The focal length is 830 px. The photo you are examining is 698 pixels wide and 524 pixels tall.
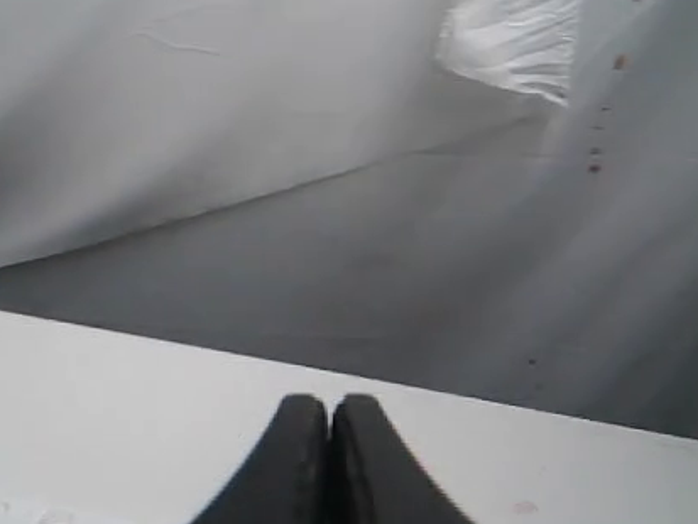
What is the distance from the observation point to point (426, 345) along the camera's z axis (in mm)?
984

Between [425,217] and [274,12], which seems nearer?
[274,12]

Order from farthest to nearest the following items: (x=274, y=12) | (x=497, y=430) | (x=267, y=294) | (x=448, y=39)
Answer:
(x=267, y=294) > (x=274, y=12) > (x=448, y=39) > (x=497, y=430)

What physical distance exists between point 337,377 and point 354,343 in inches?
10.61

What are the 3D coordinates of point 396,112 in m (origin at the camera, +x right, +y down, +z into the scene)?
(0.049, -0.157, 0.877)

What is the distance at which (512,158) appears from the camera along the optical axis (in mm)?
882

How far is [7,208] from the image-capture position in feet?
3.246

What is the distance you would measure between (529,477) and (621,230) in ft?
1.194

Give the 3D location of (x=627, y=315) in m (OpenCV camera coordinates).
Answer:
(0.306, 0.059, 0.931)

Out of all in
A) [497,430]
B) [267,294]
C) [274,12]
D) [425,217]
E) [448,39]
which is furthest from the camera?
[267,294]

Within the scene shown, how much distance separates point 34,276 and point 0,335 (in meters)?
0.307

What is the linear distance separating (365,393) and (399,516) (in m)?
0.633

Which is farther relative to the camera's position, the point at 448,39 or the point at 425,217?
the point at 425,217

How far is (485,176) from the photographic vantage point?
89.3 cm

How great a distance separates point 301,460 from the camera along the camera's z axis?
94 millimetres

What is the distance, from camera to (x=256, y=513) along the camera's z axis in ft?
0.269

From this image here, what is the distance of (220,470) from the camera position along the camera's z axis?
23.68 inches

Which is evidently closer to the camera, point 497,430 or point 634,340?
point 497,430

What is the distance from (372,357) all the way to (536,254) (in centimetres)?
23.0

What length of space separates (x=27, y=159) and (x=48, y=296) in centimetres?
18.4

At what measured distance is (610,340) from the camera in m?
0.945

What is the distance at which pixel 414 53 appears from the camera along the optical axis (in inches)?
33.43

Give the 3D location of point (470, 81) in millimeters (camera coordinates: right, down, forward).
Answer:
(123, -183, 854)
